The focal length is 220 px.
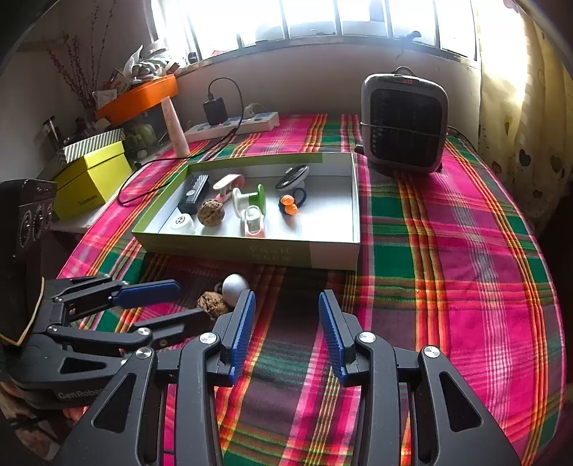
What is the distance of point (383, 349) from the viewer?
7.0cm

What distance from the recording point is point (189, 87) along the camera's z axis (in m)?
0.528

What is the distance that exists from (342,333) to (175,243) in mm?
184

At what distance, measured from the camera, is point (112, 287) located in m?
0.130

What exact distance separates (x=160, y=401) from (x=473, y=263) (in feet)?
0.828

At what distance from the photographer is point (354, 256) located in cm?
16.5

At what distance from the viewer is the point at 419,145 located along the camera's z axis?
22.3cm

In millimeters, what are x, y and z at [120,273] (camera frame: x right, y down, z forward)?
(-207, 42, 220)

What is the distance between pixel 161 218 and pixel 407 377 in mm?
297

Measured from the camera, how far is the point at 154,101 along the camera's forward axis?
1.430 ft

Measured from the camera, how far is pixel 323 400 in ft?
0.374

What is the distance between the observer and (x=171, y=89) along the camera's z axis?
18.80 inches

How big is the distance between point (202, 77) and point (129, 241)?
559 mm

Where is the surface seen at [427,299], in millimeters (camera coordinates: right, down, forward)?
(115, 48, 146)

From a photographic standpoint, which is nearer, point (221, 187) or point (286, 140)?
point (221, 187)

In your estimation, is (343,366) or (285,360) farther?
(285,360)

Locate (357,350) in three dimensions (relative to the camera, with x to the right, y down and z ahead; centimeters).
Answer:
(2.8, 4.3, 7.5)

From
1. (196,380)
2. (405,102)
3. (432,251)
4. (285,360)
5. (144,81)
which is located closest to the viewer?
(196,380)

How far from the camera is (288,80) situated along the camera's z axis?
0.485m

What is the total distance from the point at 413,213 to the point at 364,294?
0.118 metres

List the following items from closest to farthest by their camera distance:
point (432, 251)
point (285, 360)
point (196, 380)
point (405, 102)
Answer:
point (196, 380), point (285, 360), point (432, 251), point (405, 102)

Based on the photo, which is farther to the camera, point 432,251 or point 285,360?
point 432,251

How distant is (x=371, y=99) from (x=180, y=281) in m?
0.301
